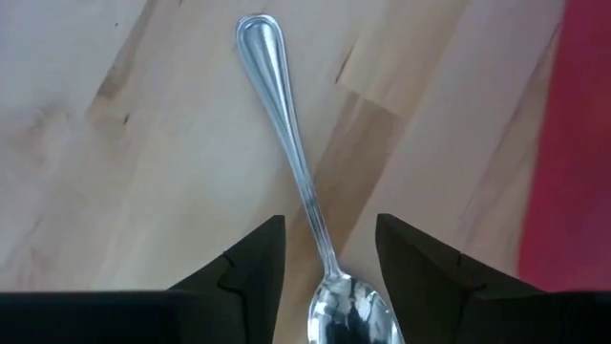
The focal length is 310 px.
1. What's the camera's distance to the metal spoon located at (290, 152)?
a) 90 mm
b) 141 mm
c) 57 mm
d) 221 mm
b) 141 mm
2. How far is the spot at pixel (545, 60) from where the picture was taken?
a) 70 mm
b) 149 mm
b) 149 mm
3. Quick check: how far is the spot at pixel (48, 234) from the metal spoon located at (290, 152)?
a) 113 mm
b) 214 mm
a) 113 mm
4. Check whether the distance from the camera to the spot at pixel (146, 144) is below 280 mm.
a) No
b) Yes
b) Yes
